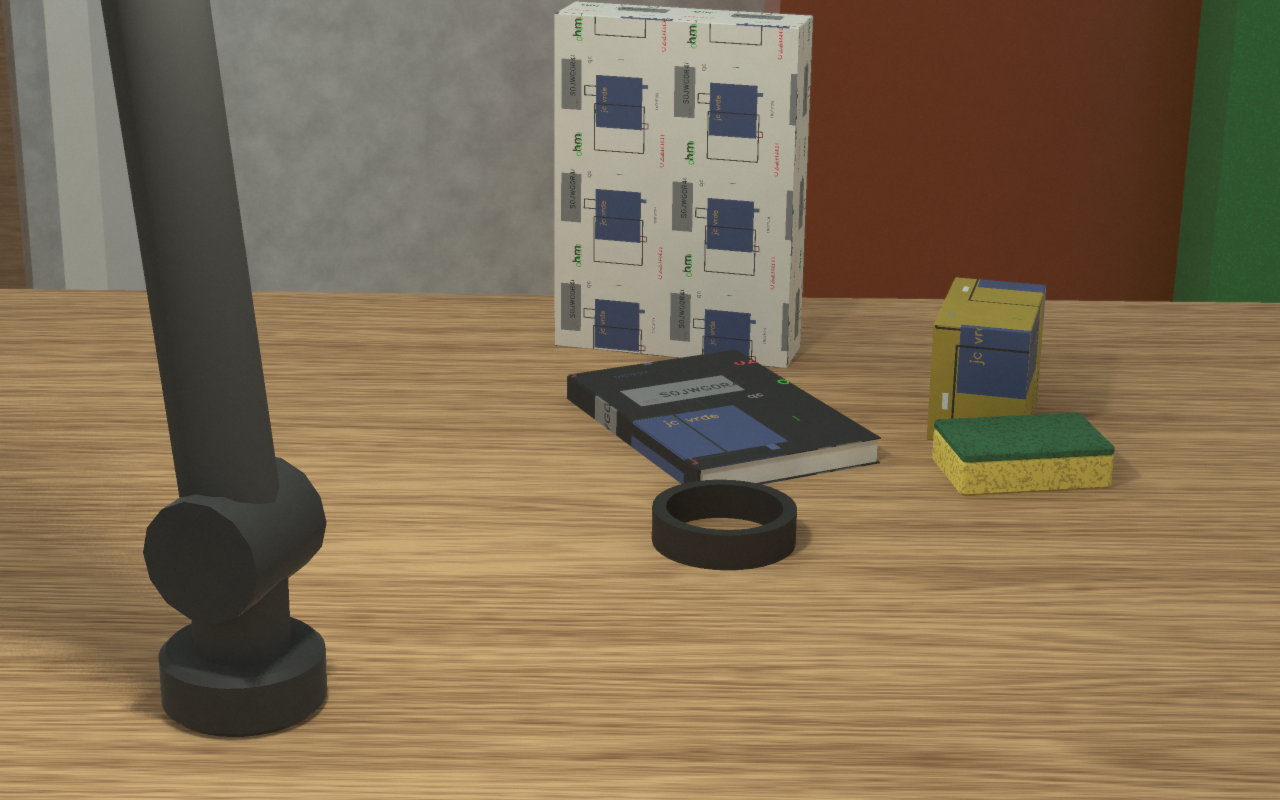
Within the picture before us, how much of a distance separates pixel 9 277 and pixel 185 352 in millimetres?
2748

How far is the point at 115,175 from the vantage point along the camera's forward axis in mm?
3713

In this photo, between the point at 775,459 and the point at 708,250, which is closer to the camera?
the point at 775,459

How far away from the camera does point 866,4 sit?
3.62m

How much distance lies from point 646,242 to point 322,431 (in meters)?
0.31

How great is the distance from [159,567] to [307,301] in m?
0.77

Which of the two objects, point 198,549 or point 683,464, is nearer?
point 198,549

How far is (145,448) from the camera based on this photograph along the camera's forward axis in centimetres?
160.4

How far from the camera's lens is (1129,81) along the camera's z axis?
144.10 inches

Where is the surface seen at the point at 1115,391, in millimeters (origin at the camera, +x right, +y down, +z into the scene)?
(369, -7, 1743)

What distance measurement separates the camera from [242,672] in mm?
1200

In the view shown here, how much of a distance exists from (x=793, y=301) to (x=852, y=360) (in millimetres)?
71

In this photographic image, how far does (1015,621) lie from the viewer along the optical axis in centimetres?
135.2

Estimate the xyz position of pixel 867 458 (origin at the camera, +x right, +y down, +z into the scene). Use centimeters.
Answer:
(16.1, 4.1, 159.0)

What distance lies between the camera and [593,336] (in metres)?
1.82

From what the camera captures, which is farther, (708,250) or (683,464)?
(708,250)

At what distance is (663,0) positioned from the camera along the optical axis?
13.915 ft
